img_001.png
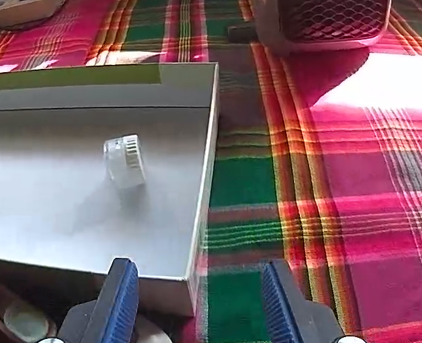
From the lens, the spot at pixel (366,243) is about 0.189 metres away.
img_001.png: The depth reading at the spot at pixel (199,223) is 0.179 metres.
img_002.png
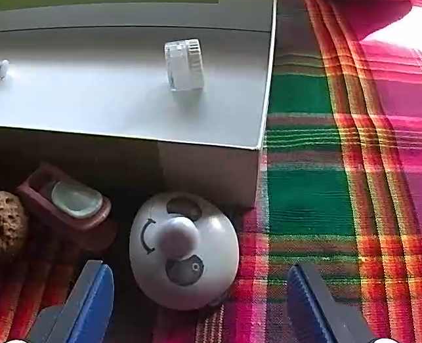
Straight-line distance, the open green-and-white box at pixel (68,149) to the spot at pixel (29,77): 0.113 metres.
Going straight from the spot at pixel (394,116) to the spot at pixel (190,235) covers 0.140 metres.
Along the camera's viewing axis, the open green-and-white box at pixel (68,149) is 0.162 metres out.
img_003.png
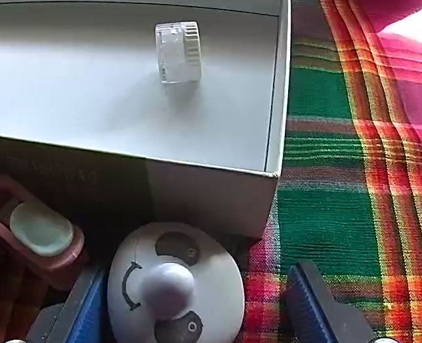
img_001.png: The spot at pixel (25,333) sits 0.142 metres from the camera.
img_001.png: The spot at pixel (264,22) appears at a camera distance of 0.293 metres.
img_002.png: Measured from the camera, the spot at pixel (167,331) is 0.135 metres away.
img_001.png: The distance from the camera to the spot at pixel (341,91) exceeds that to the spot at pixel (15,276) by 0.120 metres.
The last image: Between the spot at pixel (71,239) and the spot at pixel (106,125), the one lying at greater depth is the spot at pixel (106,125).
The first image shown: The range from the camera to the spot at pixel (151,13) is 0.390 metres.
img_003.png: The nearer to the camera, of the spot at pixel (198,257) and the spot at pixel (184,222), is the spot at pixel (198,257).
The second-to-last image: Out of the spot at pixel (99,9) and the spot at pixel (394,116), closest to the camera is the spot at pixel (394,116).
